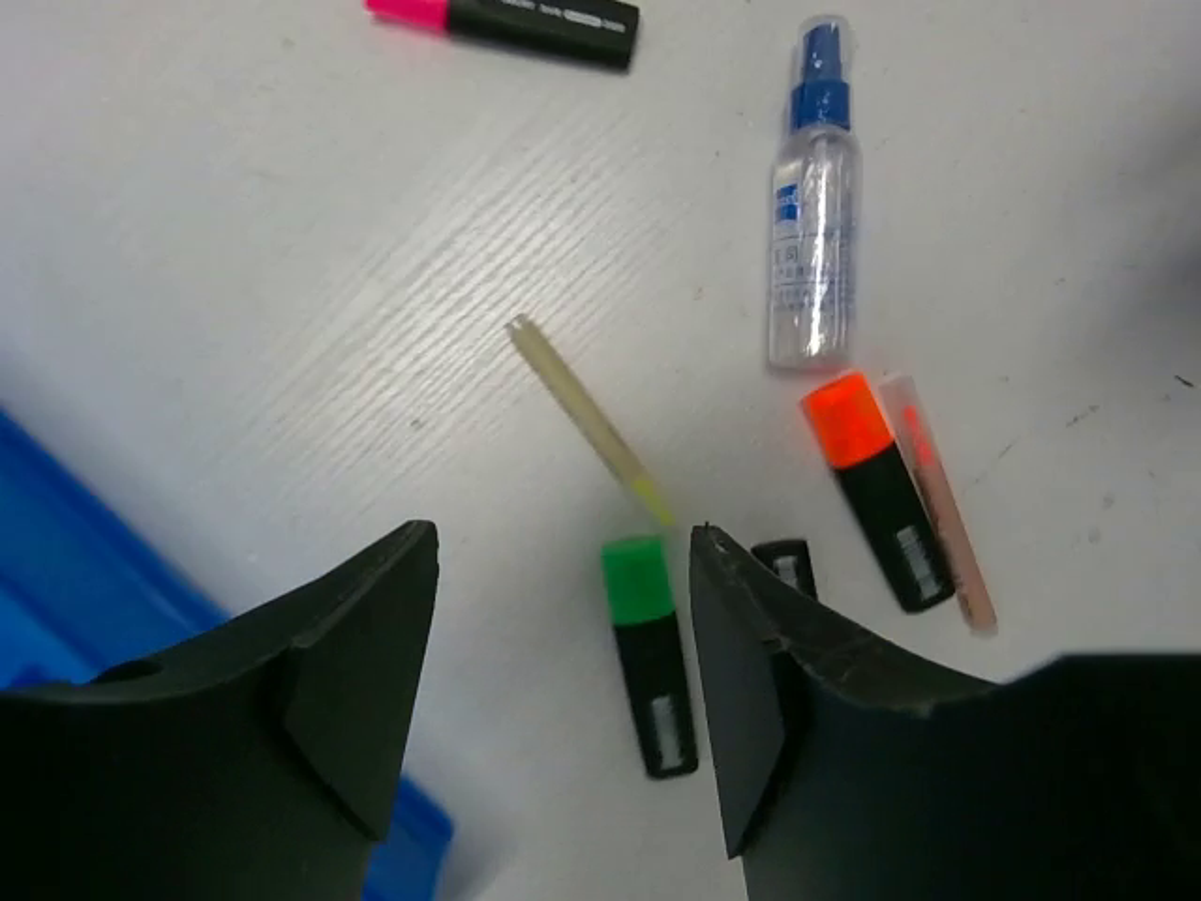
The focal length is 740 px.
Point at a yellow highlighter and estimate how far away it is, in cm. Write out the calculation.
Pixel: (528, 336)
Edges: (513, 319), (671, 524)
Size in pixels = √((671 − 513)² + (524 − 319)²) = 259 px
Actual size ≈ 10.7 cm
Distance = focal length × actual size ÷ size in pixels = 740 × 10.7 ÷ 259 = 30.6 cm
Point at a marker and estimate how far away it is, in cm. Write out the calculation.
Pixel: (856, 442)
Edges: (829, 383), (933, 605)
Size in pixels = √((933 − 829)² + (605 − 383)²) = 245 px
Actual size ≈ 10.5 cm
Distance = focal length × actual size ÷ size in pixels = 740 × 10.5 ÷ 245 = 31.7 cm
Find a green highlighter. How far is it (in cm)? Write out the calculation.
Pixel: (640, 601)
Edges: (630, 538), (673, 775)
Size in pixels = √((673 − 630)² + (775 − 538)²) = 241 px
Actual size ≈ 10.4 cm
Distance = focal length × actual size ÷ size in pixels = 740 × 10.4 ÷ 241 = 31.9 cm
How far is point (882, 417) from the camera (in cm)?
31.0
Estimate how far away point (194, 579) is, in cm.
31.0
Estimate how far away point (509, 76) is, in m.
0.294
